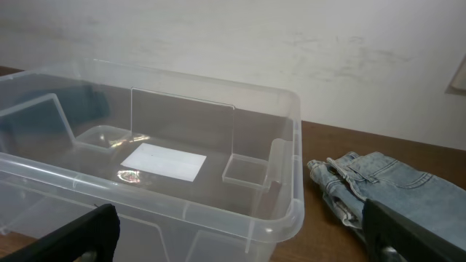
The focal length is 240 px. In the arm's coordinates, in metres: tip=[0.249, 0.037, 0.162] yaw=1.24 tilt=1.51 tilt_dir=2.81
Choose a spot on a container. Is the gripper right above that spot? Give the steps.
Container: pixel (170, 145)
Spot straight below the gripper: below the picture
Error right in the picture ≈ -0.098 m
Error up in the picture ≈ 0.308 m
Picture right, in the arm's axes = (cos(yaw), sin(yaw)) = (cos(1.24), sin(1.24)) = (0.325, 0.946)
Picture up, in the arm's axes = (-sin(yaw), cos(yaw)) = (-0.946, 0.325)
Move = error right × picture right + error up × picture up = -0.098 × (0.325, 0.946) + 0.308 × (-0.946, 0.325) = (-0.323, 0.007) m
New position = tip + move = (0.249, 0.037) + (-0.323, 0.007) = (-0.074, 0.044) m
Distance to move = √((-0.323)² + 0.007²) = 0.323 m
Lined up (within 0.02 m)? 0.323 ≥ 0.02, so no
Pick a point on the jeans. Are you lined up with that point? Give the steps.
Jeans: pixel (397, 191)
Spot straight below the gripper: below the picture
Error right in the picture ≈ 0.254 m
Error up in the picture ≈ 0.192 m
Picture right, in the arm's axes = (cos(yaw), sin(yaw)) = (cos(1.24), sin(1.24)) = (0.325, 0.946)
Picture up, in the arm's axes = (-sin(yaw), cos(yaw)) = (-0.946, 0.325)
Move = error right × picture right + error up × picture up = 0.254 × (0.325, 0.946) + 0.192 × (-0.946, 0.325) = (-0.099, 0.303) m
New position = tip + move = (0.249, 0.037) + (-0.099, 0.303) = (0.150, 0.340) m
Distance to move = √((-0.099)² + 0.303²) = 0.319 m
Lined up (within 0.02 m)? 0.319 ≥ 0.02, so no
